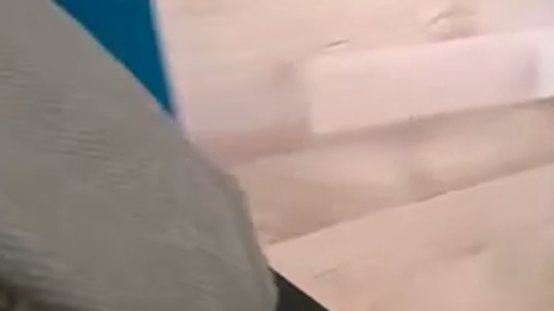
The range from the camera to the spot at (486, 209) is 18.1 in.
Measured from the camera, the spot at (504, 25) is 17.4 in away.
The spot at (318, 53) lies at roughly 13.8 in from the camera.
The spot at (346, 127) lies at roughly 14.6 in from the camera.
The direct distance between the spot at (346, 127) and the spot at (490, 279) works out to 7.1 in.
The direct distance between the spot at (269, 259) and the spot at (318, 53) works out to 4.4 in.
